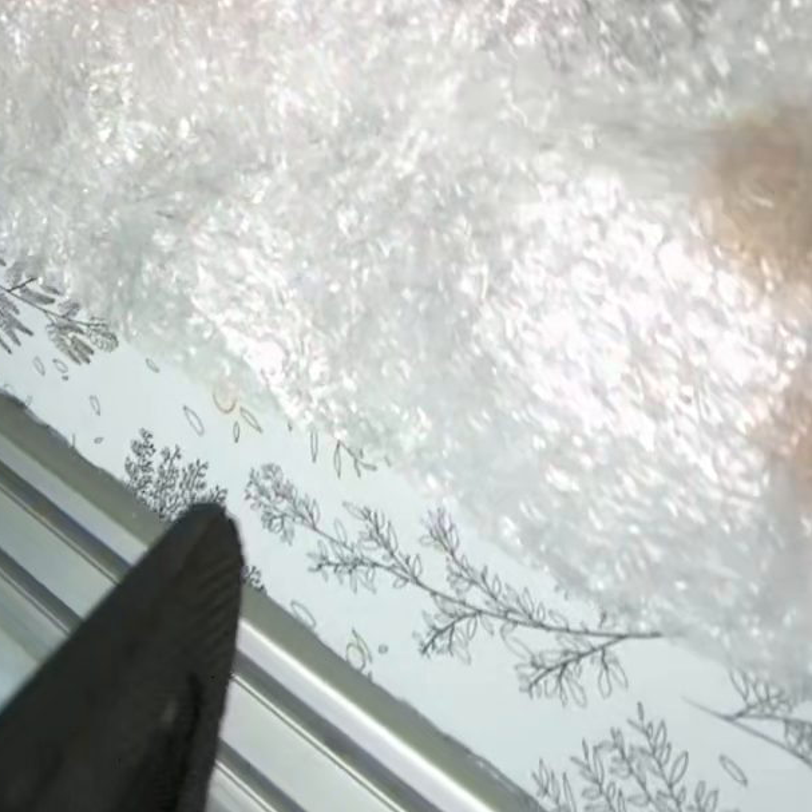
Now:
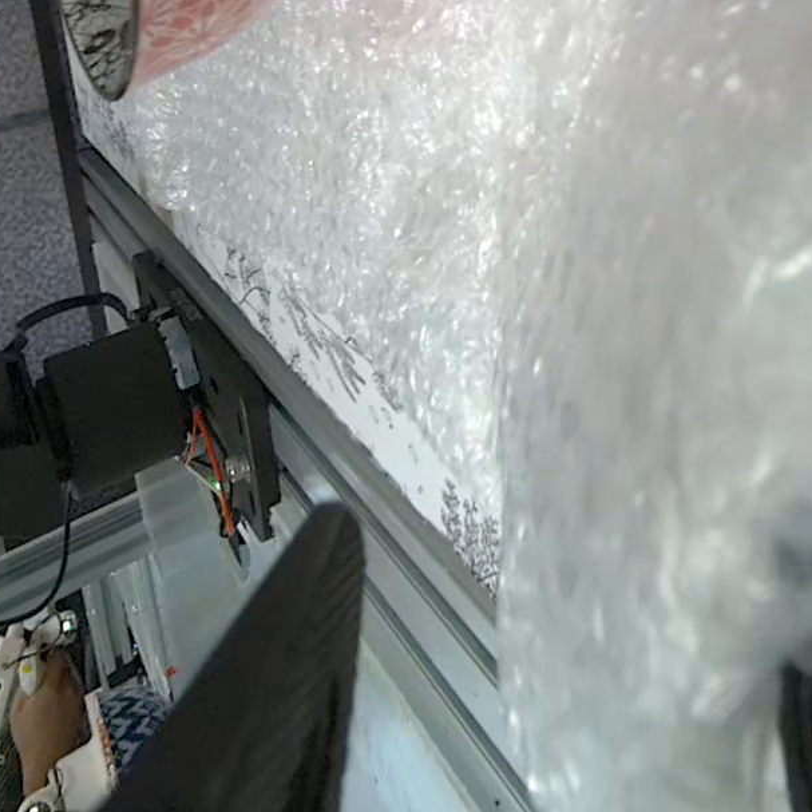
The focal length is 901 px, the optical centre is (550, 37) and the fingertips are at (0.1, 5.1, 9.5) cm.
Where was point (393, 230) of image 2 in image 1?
[135, 187]
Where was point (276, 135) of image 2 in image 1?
out of view
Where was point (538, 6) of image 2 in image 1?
[377, 22]
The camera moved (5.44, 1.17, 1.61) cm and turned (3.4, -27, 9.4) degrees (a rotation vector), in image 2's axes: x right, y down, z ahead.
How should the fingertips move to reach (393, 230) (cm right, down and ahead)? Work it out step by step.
Same point in image 1: (135, 187)
Lens distortion: small
With the camera's turn undone = (135, 187) rotated by (-3.4, 27, -9.4) degrees = (613, 255)
Shift in x = 613 - 393 = 220 px
Pixels from centre = 613 - 550 = 63 px
Depth = (focal length × move right - pixels from centre × move ahead) / shift = (901 × 5.44 - 63 × 1.61) / 220 = (4901.44 - 101.43) / 220 = 4800.01 / 220 = 21.8 cm
Right of the camera ≈ -3.8 cm
Down from the camera ≈ 4.4 cm
Offset = (right, down, depth) - fingertips = (-3.8, 4.4, 21.8) - (0.1, 5.1, 9.5) = (-3.9, -0.7, 12.3) cm
Between the fingers? no
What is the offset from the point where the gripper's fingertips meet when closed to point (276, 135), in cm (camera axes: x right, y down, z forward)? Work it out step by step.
Same point in image 1: out of view, so can't triangulate
Depth ≈ 27.7 cm
Right of the camera ≈ -8.5 cm
Down from the camera ≈ 2.8 cm
Offset = (right, down, depth) - fingertips = (-8.5, 2.8, 27.7) - (0.1, 5.1, 9.5) = (-8.6, -2.3, 18.2) cm
Between the fingers? no
